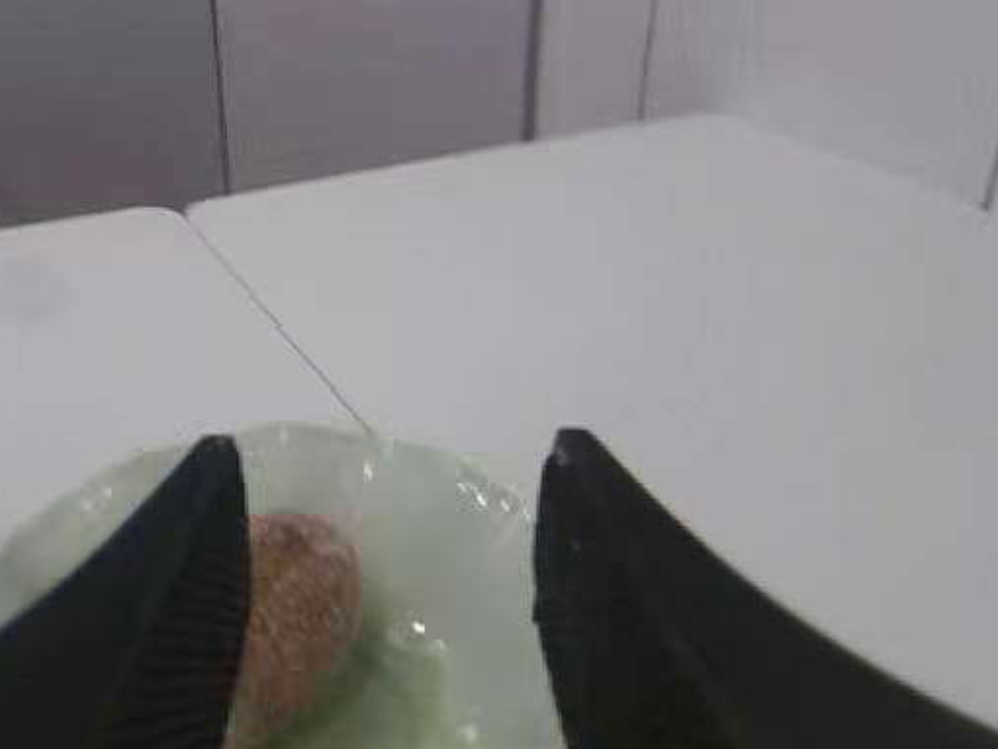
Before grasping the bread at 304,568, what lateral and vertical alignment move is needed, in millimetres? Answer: The horizontal and vertical correction to target the bread at 304,568 is 27 millimetres to the left and 163 millimetres down.
